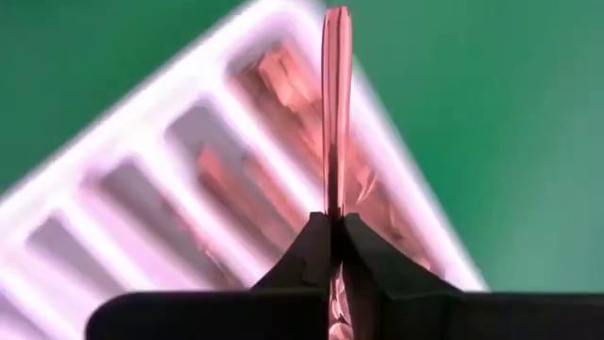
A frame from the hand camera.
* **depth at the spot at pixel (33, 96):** 7.1 inches
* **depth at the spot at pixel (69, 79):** 7.0 inches
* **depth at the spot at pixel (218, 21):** 7.0 inches
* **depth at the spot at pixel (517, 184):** 9.8 inches
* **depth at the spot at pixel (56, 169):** 7.4 inches
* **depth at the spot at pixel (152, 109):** 7.2 inches
